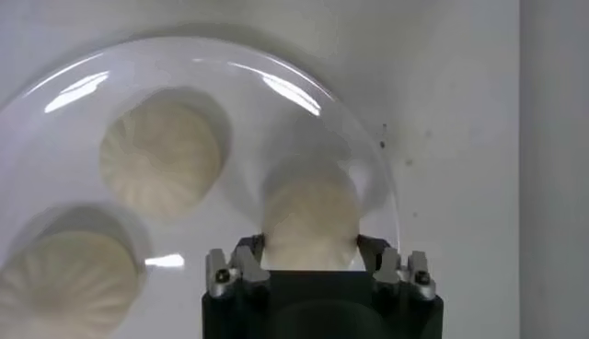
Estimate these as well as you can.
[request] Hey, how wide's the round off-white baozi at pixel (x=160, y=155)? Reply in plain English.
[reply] Side to side, the width of the round off-white baozi at pixel (x=160, y=155) is about 3.2 inches.
